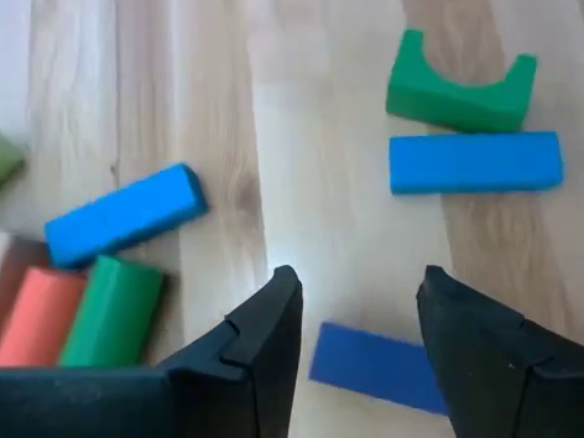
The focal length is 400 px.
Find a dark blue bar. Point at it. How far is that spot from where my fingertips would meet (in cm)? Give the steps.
Where the fingertips would meet: at (359, 289), depth ≈ 11.0 cm
Dark blue bar: at (375, 364), depth ≈ 16.9 cm
Forward = object depth − fingertip depth = 16.9 − 11.0 = 5.9 cm
Right of the fingertips ≈ 1.3 cm
Down from the fingertips ≈ 4.2 cm
Distance = √(forward² + right² + down²) = √(5.9² + 1.3² + 4.2²) = 7.4 cm
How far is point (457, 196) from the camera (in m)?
0.193
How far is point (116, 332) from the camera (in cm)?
17.1
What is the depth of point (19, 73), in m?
0.231
